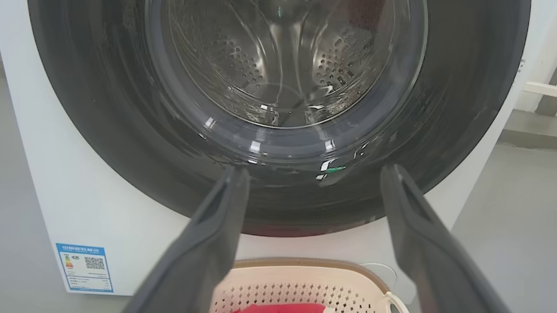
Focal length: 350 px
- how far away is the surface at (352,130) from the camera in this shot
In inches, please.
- About 16.8 in from the camera.
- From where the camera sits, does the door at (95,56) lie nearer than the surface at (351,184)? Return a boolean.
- true
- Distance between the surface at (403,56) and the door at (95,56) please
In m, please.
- Close to 0.318 m.
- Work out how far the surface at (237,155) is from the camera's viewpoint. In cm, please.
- Somewhere near 43.6 cm.
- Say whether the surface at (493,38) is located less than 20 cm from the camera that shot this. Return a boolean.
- false
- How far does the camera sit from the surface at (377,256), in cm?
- Approximately 53.6 cm.
